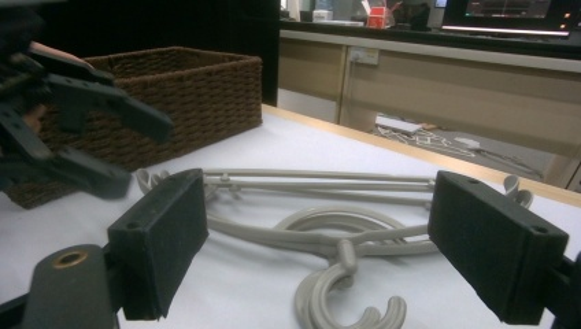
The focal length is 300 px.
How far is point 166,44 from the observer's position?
771mm

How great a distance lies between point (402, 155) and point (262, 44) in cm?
67.7

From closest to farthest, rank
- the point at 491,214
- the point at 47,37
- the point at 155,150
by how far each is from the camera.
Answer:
the point at 491,214
the point at 155,150
the point at 47,37

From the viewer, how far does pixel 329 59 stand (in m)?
1.71

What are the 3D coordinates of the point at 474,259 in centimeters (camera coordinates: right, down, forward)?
(5.2, 2.7, 8.3)

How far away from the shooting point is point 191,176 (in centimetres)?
9.1

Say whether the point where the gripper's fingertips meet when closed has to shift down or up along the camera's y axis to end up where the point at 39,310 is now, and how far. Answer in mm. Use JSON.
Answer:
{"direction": "down", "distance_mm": 16}

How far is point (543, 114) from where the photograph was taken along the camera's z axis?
1286 millimetres

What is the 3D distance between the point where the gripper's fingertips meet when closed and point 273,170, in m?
0.29

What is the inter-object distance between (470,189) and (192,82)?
1.367ft

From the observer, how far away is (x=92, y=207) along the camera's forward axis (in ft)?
1.11

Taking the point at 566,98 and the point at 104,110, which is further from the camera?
the point at 566,98

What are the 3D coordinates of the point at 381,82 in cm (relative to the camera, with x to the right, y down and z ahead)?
(49.4, -43.9, 160.5)

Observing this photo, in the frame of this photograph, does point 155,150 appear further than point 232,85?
No

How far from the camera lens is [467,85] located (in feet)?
4.56

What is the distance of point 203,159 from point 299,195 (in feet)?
0.55

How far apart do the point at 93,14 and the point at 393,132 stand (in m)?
2.10

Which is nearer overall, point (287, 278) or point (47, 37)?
point (287, 278)

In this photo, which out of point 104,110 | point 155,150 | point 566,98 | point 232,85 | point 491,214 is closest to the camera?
point 491,214

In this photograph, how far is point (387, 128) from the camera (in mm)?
2359

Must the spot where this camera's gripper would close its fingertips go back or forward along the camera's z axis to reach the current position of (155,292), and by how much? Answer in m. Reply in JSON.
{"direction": "back", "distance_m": 0.046}

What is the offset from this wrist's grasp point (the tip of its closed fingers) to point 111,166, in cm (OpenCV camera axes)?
(-12.2, -0.5, 7.6)

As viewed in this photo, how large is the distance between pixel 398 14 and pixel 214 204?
1885 millimetres

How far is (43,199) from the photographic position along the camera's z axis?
34.0 cm

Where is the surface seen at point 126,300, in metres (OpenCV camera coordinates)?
(-0.037, 0.031, 0.067)

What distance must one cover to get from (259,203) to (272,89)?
0.78 meters

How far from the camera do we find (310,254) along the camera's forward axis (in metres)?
0.28
